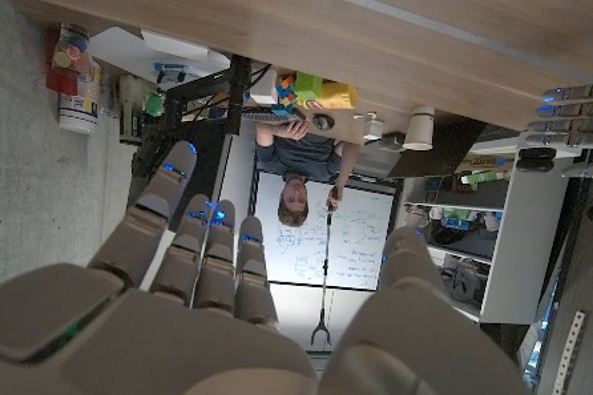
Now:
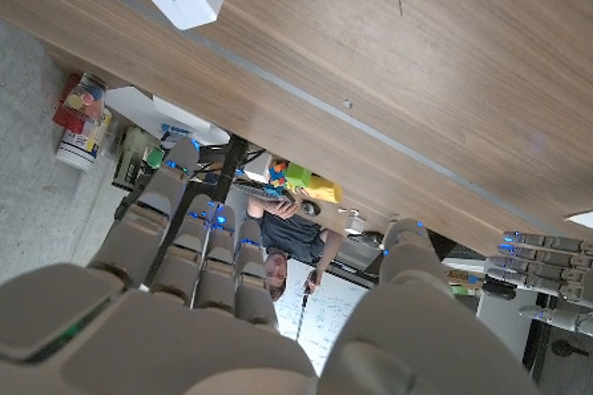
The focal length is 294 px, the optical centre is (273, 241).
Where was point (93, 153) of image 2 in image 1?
[94, 113]
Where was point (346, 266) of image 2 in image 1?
[365, 177]
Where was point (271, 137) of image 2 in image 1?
[275, 47]
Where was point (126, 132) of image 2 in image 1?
[119, 82]
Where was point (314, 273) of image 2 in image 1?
[334, 190]
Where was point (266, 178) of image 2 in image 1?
[274, 98]
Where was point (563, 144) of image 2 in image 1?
out of view
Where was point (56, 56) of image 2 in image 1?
[27, 11]
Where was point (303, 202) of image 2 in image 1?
[315, 117]
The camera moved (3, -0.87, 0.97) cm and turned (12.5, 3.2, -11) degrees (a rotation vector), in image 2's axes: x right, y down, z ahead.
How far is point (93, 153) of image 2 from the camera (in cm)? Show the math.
Match in image 1: (94, 113)
Lens distortion: small, but non-square pixels can throw off triangulation
Depth by eye ≈ 101.1 cm
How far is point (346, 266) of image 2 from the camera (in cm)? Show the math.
Match in image 1: (365, 177)
Lens distortion: small
Corrected for the turn = (365, 177) rotated by (-12.5, -3.2, 11) degrees = (350, 259)
Disparity in y = 259 - 266 = -7 px, too small to triangulate
Depth by eye ≈ 234.5 cm
